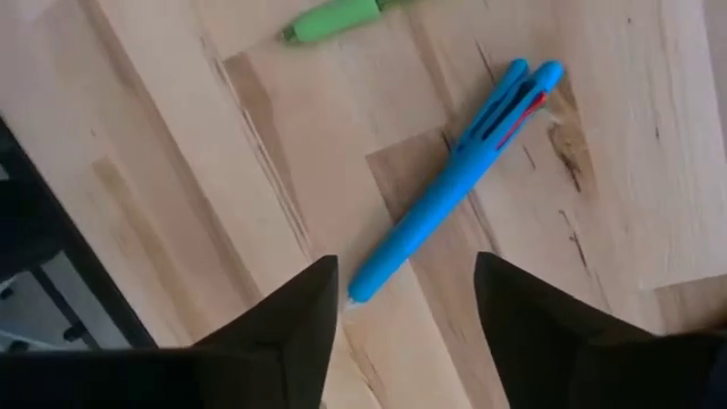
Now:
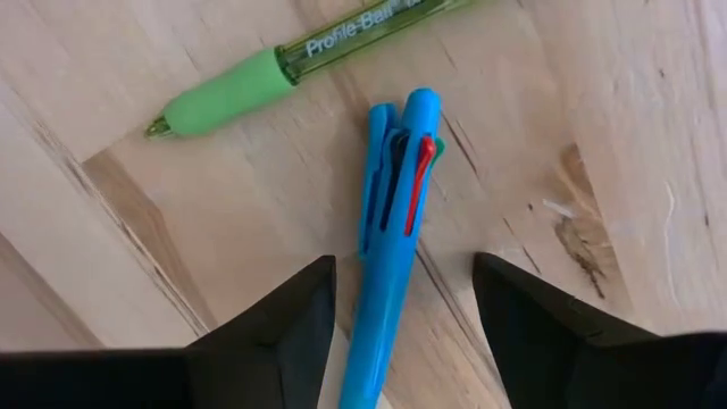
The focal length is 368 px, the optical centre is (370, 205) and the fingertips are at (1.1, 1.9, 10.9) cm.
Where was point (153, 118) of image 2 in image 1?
[282, 30]
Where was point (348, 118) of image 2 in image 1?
[411, 42]
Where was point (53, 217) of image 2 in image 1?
[196, 99]
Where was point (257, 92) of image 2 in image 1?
[355, 15]
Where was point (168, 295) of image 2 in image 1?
[264, 168]
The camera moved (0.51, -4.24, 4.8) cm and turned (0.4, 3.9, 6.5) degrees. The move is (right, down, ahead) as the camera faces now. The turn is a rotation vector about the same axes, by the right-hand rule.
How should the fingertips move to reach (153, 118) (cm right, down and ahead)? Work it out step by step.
In image 1: (282, 30)
Lens distortion: small
Corrected for the turn = (282, 30) rotated by (-0.4, -3.9, -6.5) degrees = (236, 42)
Parallax in x = 236 − 153 = 83 px
Pixels from centre = 236 − 370 = -134 px
Depth = (focal length × move right − pixels from centre × move ahead) ÷ parallax = (368 × 0.51 − (-134) × 4.8) ÷ 83 = (187.68 − (-643.2)) ÷ 83 = 830.88 ÷ 83 = 10.0 cm
Right of the camera = (x − centre x) × depth ÷ focal length = (153 − 370) × 10.0 ÷ 368 = -5.9 cm
Down from the camera = (y − centre y) × depth ÷ focal length = (118 − 205) × 10.0 ÷ 368 = -2.4 cm
From the fingertips = (right, down, depth) − fingertips = (-5.9, -2.4, 10.0) − (1.1, 1.9, 10.9) = (-7.0, -4.3, -0.9) cm
Between the fingers? no
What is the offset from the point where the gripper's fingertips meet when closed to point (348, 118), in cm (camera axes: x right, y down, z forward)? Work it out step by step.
In image 1: (411, 42)
Lens distortion: small
Corrected for the turn = (411, 42) rotated by (-0.4, -3.9, -6.5) degrees = (367, 43)
Parallax in y = 43 − 118 = -75 px
Pixels from centre = 43 − 205 = -162 px
Depth = (focal length × move down − pixels from centre × move ahead) ÷ parallax = (368 × (-4.24) − (-162) × 4.8) ÷ (-75) = (-1560.32 − (-777.6)) ÷ (-75) = -782.72 ÷ (-75) = 10.4 cm
Right of the camera = (x − centre x) × depth ÷ focal length = (348 − 370) × 10.4 ÷ 368 = -0.6 cm
Down from the camera = (y − centre y) × depth ÷ focal length = (118 − 205) × 10.4 ÷ 368 = -2.5 cm
From the fingertips = (right, down, depth) − fingertips = (-0.6, -2.5, 10.4) − (1.1, 1.9, 10.9) = (-1.7, -4.4, -0.5) cm
Between the fingers? no
